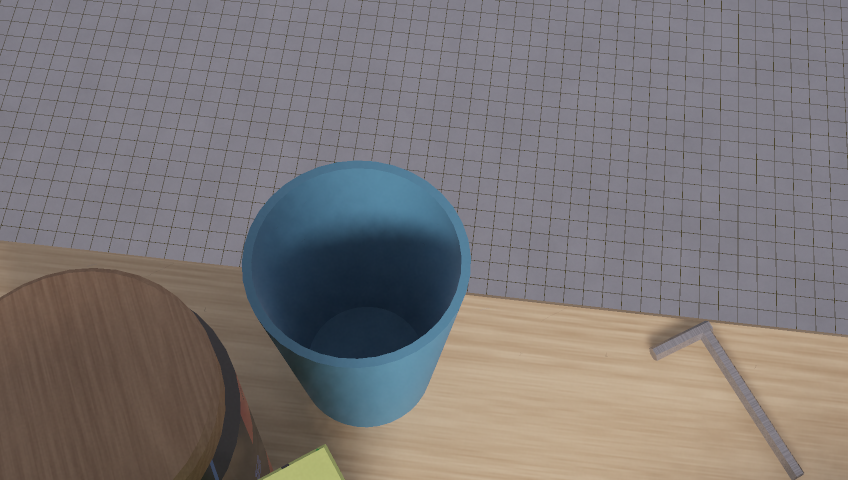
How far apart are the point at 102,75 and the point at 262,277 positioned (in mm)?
1190

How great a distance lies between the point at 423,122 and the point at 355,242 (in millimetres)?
1061

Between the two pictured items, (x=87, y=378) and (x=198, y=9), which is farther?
(x=198, y=9)

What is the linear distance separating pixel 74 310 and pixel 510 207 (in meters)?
1.122

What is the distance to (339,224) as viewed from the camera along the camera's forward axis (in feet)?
1.381

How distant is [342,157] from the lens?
1.461 meters

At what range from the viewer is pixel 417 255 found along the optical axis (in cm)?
42.6

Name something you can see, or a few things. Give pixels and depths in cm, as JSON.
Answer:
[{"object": "cup", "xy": [358, 285], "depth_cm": 45.8}]

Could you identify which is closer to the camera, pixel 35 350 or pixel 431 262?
pixel 35 350

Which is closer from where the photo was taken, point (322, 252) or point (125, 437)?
point (125, 437)

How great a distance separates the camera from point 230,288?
18.88 inches

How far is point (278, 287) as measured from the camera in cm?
41.4

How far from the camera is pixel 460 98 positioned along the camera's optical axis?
1.500 meters

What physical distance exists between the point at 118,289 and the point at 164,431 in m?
0.044

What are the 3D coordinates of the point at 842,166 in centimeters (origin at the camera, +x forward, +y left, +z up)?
(146.2, -51.0, 9.0)

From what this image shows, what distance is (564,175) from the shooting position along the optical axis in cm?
145.3

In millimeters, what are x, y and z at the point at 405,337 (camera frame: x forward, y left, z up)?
(467, 7, -38)

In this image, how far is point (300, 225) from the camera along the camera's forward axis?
0.410 metres
